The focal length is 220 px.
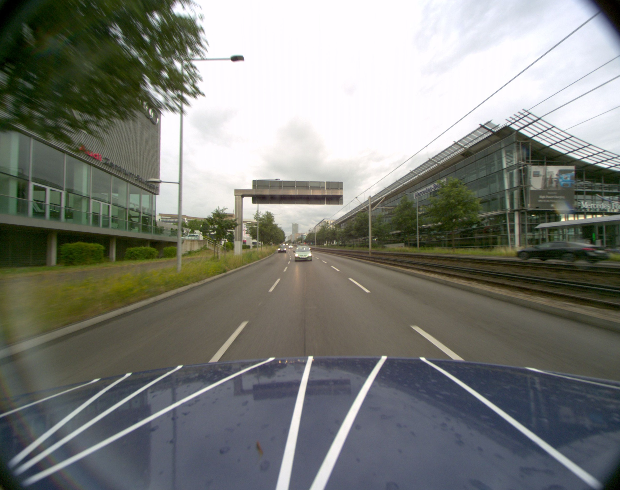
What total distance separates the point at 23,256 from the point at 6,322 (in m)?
17.5

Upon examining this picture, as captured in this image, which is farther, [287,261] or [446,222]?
[446,222]

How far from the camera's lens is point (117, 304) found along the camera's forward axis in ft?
18.6

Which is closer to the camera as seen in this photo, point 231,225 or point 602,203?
point 231,225

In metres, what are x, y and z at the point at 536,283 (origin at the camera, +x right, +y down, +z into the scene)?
(7.98, 1.29, 7.71)

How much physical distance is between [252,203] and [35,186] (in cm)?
1581

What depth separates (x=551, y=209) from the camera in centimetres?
3622

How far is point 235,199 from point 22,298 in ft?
60.4

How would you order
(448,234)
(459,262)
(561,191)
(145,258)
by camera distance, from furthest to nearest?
(448,234), (561,191), (145,258), (459,262)

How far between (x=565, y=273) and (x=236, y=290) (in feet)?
41.9

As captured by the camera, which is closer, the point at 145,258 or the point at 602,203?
the point at 145,258

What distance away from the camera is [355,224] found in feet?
221

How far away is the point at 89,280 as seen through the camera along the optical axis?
7.31 meters

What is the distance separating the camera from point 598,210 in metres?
38.0

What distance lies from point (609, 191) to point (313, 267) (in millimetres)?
59565

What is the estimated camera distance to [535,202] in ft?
118

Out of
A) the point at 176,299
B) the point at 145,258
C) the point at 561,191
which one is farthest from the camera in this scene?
the point at 561,191

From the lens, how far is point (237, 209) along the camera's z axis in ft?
73.5

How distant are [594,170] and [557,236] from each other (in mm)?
13085

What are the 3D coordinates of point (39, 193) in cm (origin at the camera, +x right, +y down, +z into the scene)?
(-2036, -405, 1630)

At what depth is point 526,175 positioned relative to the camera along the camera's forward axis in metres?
36.6

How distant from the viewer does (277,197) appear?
77.5 feet

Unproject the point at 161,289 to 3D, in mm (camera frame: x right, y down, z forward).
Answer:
(-5191, 1448, 7544)
